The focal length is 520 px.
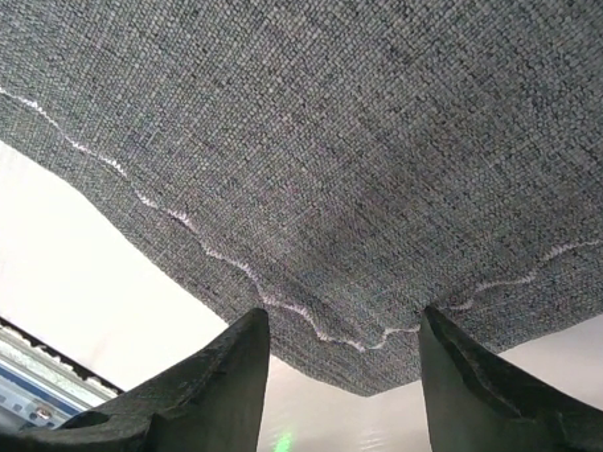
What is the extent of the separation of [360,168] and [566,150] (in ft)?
0.144

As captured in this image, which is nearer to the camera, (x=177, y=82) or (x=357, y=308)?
(x=177, y=82)

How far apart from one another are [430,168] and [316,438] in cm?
16.3

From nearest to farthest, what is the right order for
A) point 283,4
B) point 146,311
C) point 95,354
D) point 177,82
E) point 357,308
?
point 283,4, point 177,82, point 357,308, point 146,311, point 95,354

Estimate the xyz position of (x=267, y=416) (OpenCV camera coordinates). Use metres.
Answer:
(-0.015, 0.087, 0.231)

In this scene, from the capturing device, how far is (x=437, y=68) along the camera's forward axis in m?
0.096

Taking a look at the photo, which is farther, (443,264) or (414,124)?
(443,264)

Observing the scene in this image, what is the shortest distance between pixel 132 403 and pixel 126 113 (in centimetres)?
7.7

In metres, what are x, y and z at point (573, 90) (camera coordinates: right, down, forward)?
(0.049, -0.024, 0.090)

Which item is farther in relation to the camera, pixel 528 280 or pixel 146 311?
pixel 146 311

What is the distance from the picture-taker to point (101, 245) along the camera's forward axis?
0.594 ft

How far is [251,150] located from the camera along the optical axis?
0.416 feet

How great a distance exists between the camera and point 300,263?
14.9 centimetres

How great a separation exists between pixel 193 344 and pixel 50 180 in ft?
0.269

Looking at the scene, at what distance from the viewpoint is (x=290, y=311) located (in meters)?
0.167

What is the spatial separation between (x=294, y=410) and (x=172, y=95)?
0.146 meters

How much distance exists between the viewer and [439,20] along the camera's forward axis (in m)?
0.091

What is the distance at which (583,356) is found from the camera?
13.4cm

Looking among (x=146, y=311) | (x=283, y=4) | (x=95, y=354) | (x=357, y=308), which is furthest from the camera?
(x=95, y=354)

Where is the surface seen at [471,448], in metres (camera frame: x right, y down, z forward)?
(0.029, 0.038, 0.084)

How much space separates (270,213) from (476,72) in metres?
0.066

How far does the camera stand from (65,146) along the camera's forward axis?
5.93 inches

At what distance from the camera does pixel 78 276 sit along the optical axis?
0.201 m
